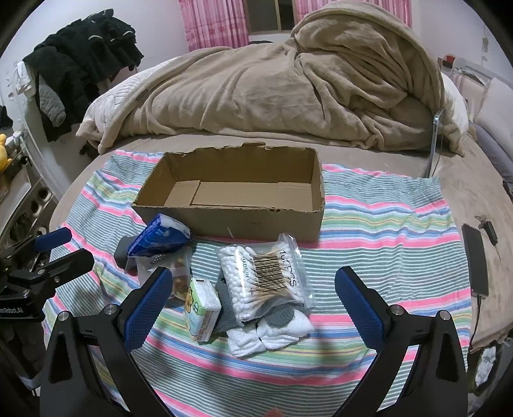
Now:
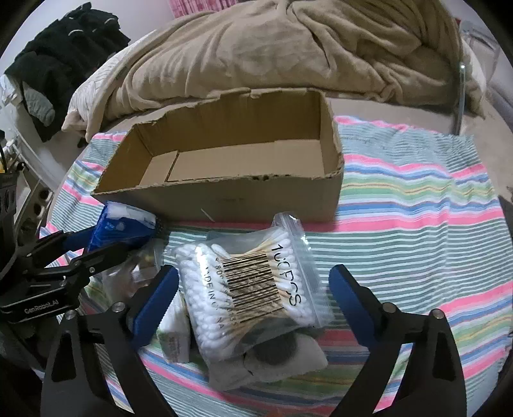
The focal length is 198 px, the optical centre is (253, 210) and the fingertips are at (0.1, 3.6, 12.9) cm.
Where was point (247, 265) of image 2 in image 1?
[266, 260]
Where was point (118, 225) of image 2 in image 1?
[165, 232]
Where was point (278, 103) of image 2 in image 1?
[284, 155]
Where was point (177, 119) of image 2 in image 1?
[204, 155]
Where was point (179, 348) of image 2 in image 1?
[208, 323]
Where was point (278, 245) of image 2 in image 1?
[283, 250]
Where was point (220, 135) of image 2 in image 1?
[237, 173]
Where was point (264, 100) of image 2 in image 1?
[274, 152]
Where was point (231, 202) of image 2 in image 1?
[252, 224]
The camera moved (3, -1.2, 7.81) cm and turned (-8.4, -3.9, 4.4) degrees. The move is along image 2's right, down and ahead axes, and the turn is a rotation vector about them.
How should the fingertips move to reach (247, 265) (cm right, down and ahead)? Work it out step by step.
Match in image 1: (266, 260)
Lens distortion: small
With the camera's turn undone = (266, 260) rotated by (8.4, 3.9, -4.4) degrees = (282, 229)
Disparity in y = 229 - 265 = -36 px
Pixels from centre = 229 - 210 = 19 px
Depth = (focal length · move down - pixels from centre · move ahead) / disparity = (198 · (-1.2) - 19 · 7.81) / (-36) = (-237.6 - 148.39) / (-36) = -385.99 / (-36) = 10.7 cm
Right of the camera = (x - centre x) · depth / focal length = (247 - 253) · 10.7 / 198 = -0.3 cm
Down from the camera = (y - centre y) · depth / focal length = (265 - 210) · 10.7 / 198 = 3.0 cm
From the fingertips = (right, down, depth) - fingertips = (-0.3, 3.0, 10.7) - (0.1, 3.6, 12.9) = (-0.4, -0.6, -2.2) cm
Between the fingers? maybe
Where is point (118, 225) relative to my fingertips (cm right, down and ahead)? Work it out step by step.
Match in image 1: (165, 232)
Lens distortion: too large to triangulate
Depth ≈ 13.9 cm
Right of the camera ≈ -11.5 cm
Down from the camera ≈ 1.3 cm
From the fingertips = (right, down, depth) - fingertips = (-11.5, 1.3, 13.9) - (0.1, 3.6, 12.9) = (-11.6, -2.3, 1.0) cm
Between the fingers? no
